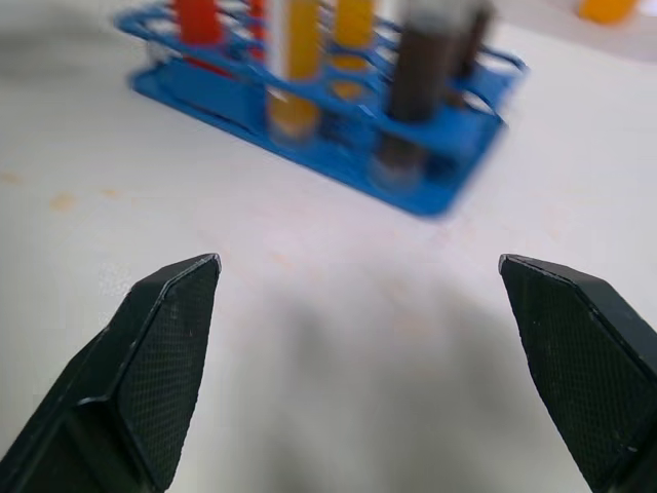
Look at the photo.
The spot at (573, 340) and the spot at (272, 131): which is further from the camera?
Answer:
the spot at (272, 131)
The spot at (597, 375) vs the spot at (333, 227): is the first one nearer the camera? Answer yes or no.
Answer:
yes
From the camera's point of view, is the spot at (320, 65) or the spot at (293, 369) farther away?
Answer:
the spot at (320, 65)
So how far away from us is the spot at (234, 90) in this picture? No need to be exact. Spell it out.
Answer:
twenty-three centimetres
